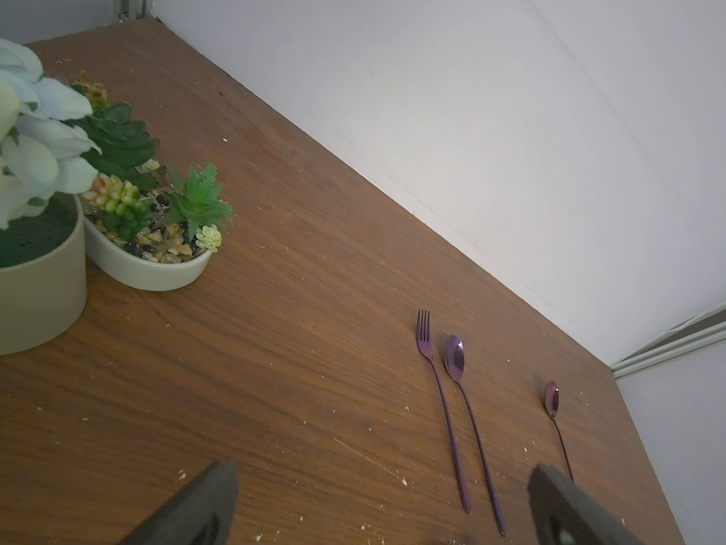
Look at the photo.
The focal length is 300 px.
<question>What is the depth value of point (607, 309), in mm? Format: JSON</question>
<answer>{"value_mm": 694}</answer>
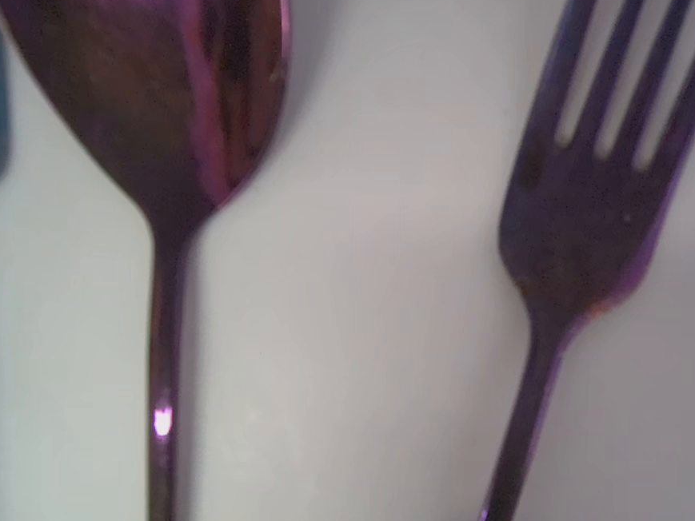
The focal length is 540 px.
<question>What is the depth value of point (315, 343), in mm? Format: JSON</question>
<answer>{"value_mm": 92}</answer>
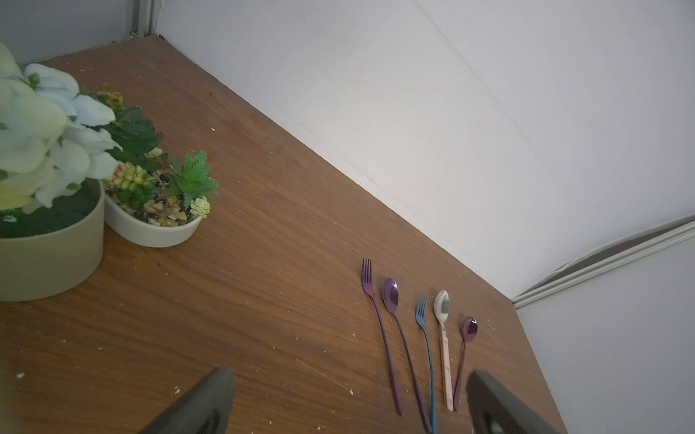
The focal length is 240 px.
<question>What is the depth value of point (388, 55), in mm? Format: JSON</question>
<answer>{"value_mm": 474}</answer>
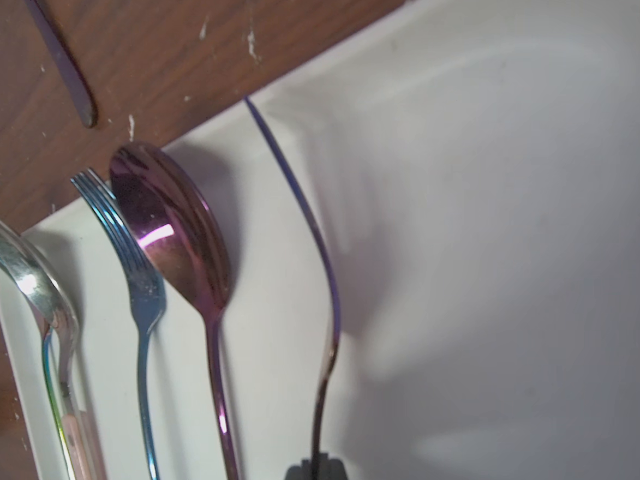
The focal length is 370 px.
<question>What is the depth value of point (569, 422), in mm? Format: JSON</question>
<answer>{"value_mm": 75}</answer>
